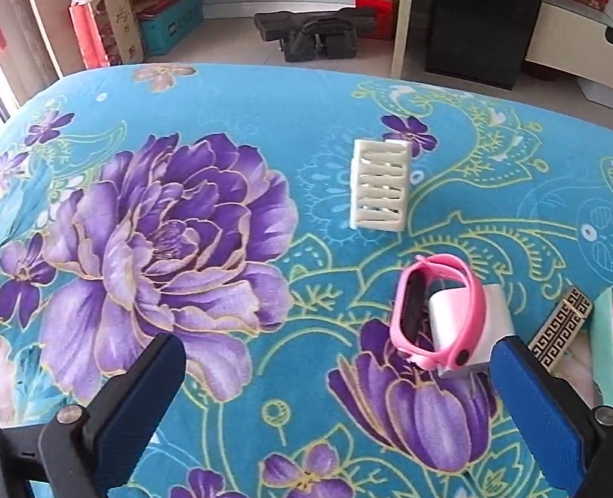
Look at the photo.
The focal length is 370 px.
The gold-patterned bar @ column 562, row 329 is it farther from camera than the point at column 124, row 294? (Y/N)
N
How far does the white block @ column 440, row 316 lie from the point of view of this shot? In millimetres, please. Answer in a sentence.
In camera coordinates, the white block @ column 440, row 316 has a depth of 176 mm.
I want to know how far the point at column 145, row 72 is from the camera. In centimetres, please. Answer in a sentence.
The camera sees the point at column 145, row 72 at a depth of 35.0 cm.
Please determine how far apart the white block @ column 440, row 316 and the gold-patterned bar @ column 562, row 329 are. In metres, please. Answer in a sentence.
Measured in 3D, the distance from the white block @ column 440, row 316 to the gold-patterned bar @ column 562, row 329 is 0.078 m.
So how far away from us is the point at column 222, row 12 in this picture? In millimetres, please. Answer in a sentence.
From where the picture was taken, the point at column 222, row 12 is about 1387 mm away.
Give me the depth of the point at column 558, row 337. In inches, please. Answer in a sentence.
The camera is separated from the point at column 558, row 337 by 6.5 in.
